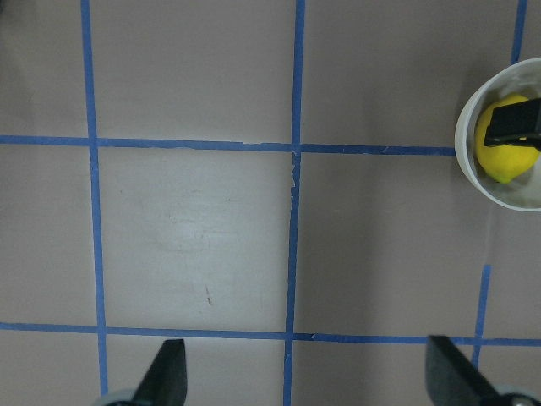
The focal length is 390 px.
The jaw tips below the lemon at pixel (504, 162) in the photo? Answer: Yes.
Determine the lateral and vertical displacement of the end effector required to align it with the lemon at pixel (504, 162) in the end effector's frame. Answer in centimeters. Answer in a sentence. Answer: The in-plane displacement from the gripper axis to the lemon at pixel (504, 162) amounts to 22.5 centimeters right and 7.2 centimeters up.
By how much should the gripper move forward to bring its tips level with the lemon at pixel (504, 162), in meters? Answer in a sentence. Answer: Projected onto the approach axis, the distance from the fingertips to the lemon at pixel (504, 162) comes to 0.256 meters.
